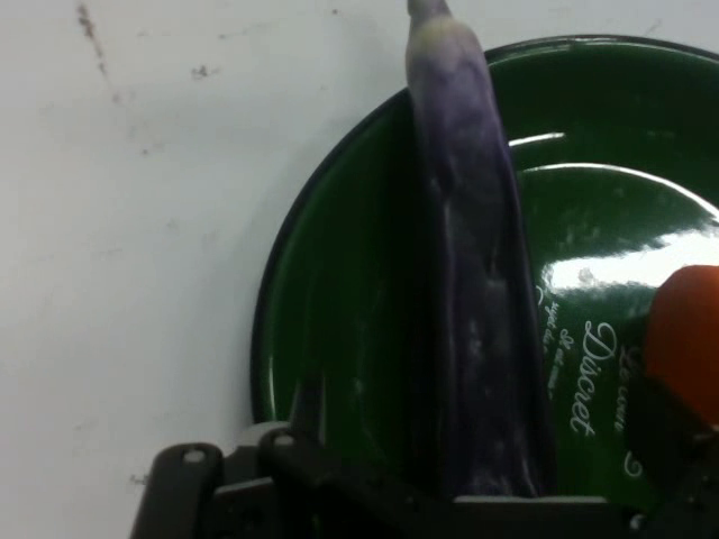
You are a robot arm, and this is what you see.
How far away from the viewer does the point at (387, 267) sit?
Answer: Approx. 24.4 centimetres
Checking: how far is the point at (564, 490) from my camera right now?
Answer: Approx. 22.2 centimetres
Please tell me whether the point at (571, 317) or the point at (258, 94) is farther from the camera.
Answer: The point at (258, 94)
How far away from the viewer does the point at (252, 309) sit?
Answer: Approx. 25.1 centimetres
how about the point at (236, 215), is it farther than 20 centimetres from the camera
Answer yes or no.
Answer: Yes
